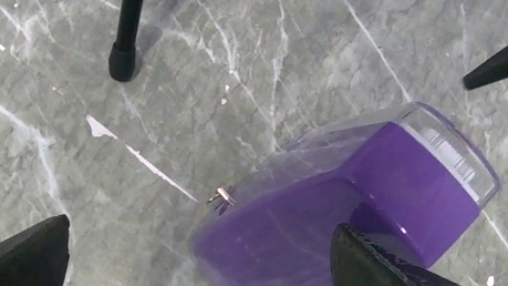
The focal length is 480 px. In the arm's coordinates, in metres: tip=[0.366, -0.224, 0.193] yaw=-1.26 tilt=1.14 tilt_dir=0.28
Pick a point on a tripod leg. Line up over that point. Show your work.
Tripod leg: at (123, 59)
Where the gripper would land: (193, 266)
Offset right in the picture ≈ -0.051 m
Offset up in the picture ≈ 0.135 m
Picture right, in the arm's axes = (cos(yaw), sin(yaw)) = (cos(-1.26), sin(-1.26)) = (0.306, -0.952)
Picture up, in the arm's axes = (-sin(yaw), cos(yaw)) = (0.952, 0.306)
Move = offset right · picture right + offset up · picture up = -0.051 · (0.306, -0.952) + 0.135 · (0.952, 0.306) = (0.113, 0.090) m
Target = tip + move = (0.366, -0.224) + (0.113, 0.090) = (0.479, -0.134) m
Length of the move = √(0.113² + 0.090²) = 0.144 m
Lined up to begin with (within 0.02 m)? 0.144 ≥ 0.02, so no
